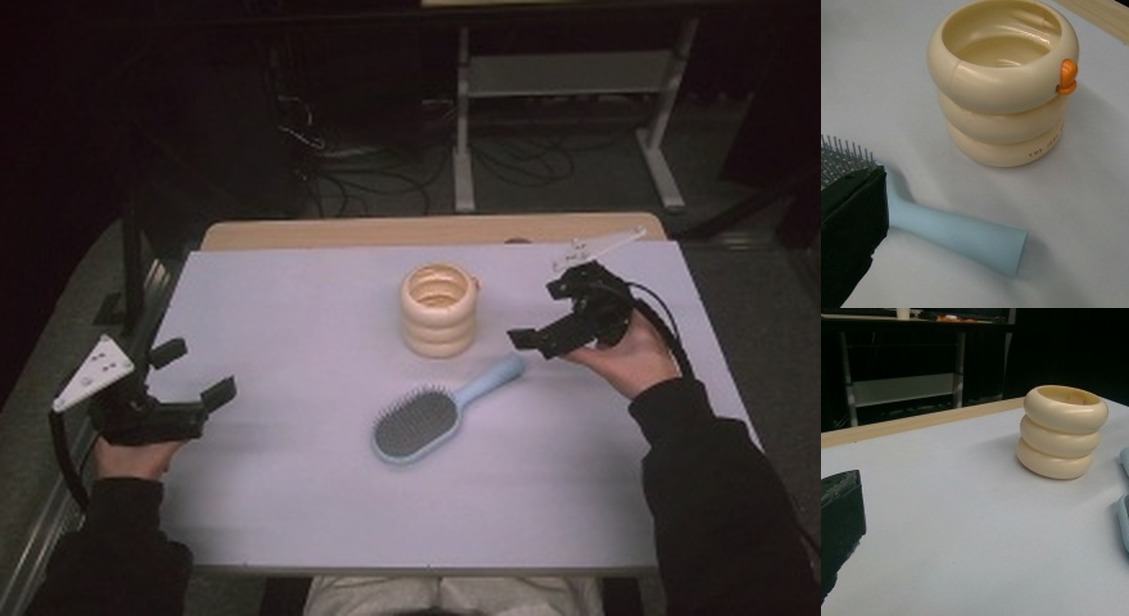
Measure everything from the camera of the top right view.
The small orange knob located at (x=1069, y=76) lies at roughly 16.7cm from the camera.
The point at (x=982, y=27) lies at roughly 21.9cm from the camera.
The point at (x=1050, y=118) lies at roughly 19.6cm from the camera.
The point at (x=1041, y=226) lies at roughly 20.5cm from the camera.
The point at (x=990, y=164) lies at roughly 23.0cm from the camera.
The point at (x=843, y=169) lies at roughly 22.7cm from the camera.
